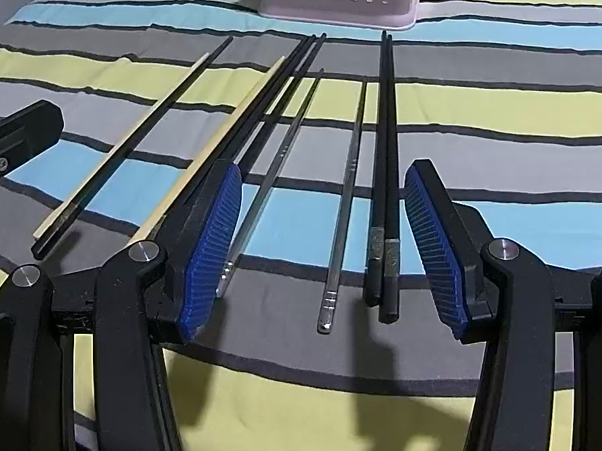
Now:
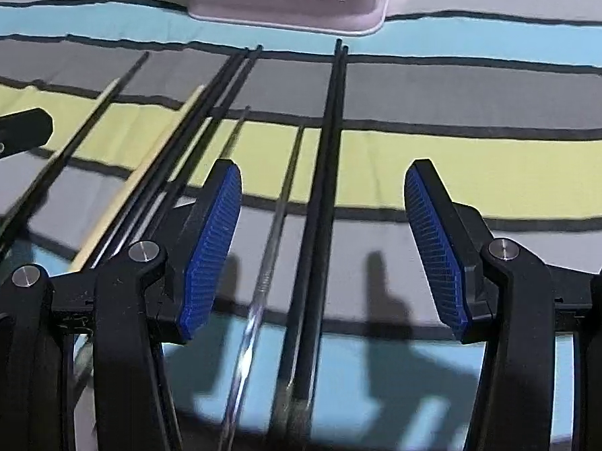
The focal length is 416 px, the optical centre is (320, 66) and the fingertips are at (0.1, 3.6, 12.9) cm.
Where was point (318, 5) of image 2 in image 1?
[367, 7]
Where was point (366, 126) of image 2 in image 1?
[412, 81]
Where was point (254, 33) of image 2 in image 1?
[318, 27]
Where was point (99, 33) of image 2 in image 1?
[182, 24]
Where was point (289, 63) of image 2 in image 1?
[348, 46]
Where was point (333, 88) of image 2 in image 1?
[385, 60]
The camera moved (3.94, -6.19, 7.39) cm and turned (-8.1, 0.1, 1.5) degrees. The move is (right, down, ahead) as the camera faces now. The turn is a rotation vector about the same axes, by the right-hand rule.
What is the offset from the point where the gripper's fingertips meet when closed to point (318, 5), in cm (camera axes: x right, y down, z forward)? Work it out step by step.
Same point in image 1: (367, 7)
Lens distortion: small
Corrected for the turn = (367, 7) rotated by (8.1, -0.1, -1.5) degrees = (365, -56)
Parallax in y = -56 − 5 = -61 px
Pixels from centre = -56 − 66 = -122 px
Depth = (focal length × move down − pixels from centre × move ahead) / parallax = (416 × (-6.19) − (-122) × 7.39) / (-61) = (-2575.04 − (-901.58)) / (-61) = -1673.46 / (-61) = 27.4 cm
Right of the camera = (x − centre x) × depth / focal length = (318 − 320) × 27.4 / 416 = -0.1 cm
Down from the camera = (y − centre y) × depth / focal length = (5 − 66) × 27.4 / 416 = -4.0 cm
From the fingertips = (right, down, depth) − fingertips = (-0.1, -4.0, 27.4) − (0.1, 3.6, 12.9) = (-0.2, -7.6, 14.5) cm
Would closing now pinch that exact spot? no
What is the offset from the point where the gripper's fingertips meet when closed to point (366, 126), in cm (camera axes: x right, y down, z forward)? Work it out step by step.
Same point in image 1: (412, 81)
Lens distortion: small
Corrected for the turn = (412, 81) rotated by (8.1, -0.1, -1.5) degrees = (411, 20)
Parallax in y = 20 − 126 = -106 px
Pixels from centre = 20 − 66 = -46 px
Depth = (focal length × move down − pixels from centre × move ahead) / parallax = (416 × (-6.19) − (-46) × 7.39) / (-106) = (-2575.04 − (-339.94)) / (-106) = -2235.1 / (-106) = 21.1 cm
Right of the camera = (x − centre x) × depth / focal length = (366 − 320) × 21.1 / 416 = 2.3 cm
Down from the camera = (y − centre y) × depth / focal length = (126 − 66) × 21.1 / 416 = 3.0 cm
From the fingertips = (right, down, depth) − fingertips = (2.3, 3.0, 21.1) − (0.1, 3.6, 12.9) = (2.2, -0.6, 8.2) cm
Would closing now pinch that exact spot? no
